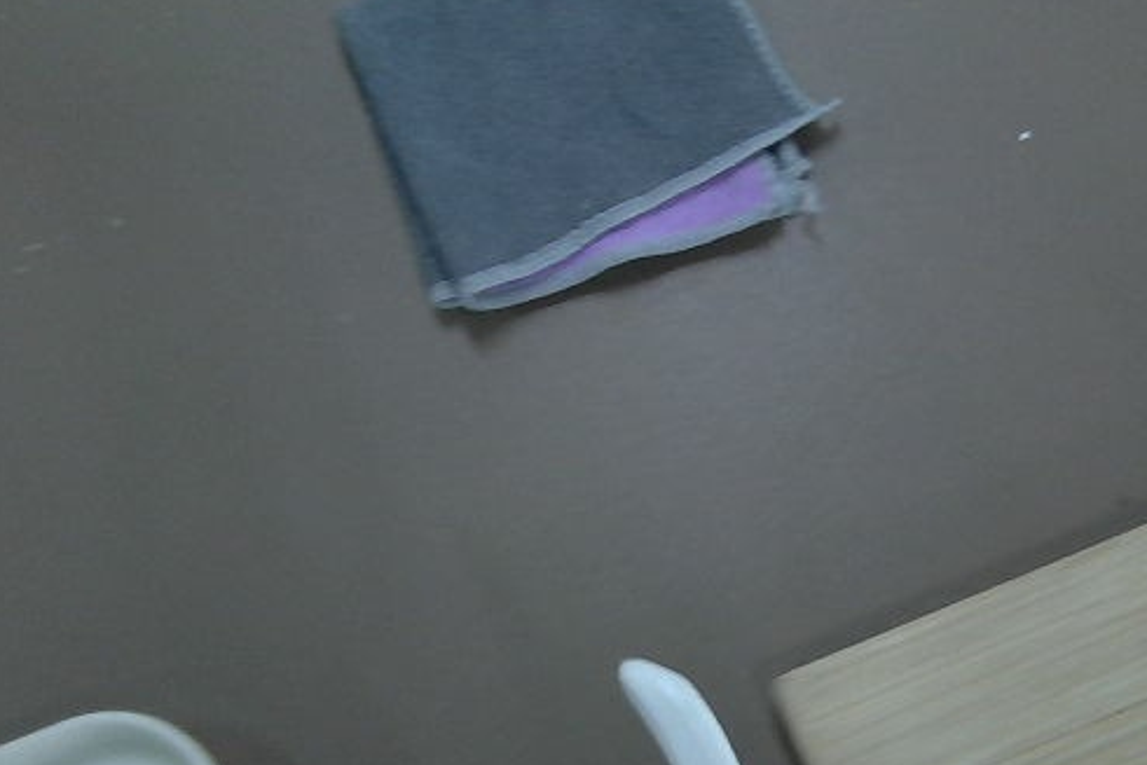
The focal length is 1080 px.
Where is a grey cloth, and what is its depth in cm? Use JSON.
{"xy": [560, 80], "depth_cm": 34.3}
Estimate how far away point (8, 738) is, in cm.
29.8
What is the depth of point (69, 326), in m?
0.34
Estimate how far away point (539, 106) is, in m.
0.34
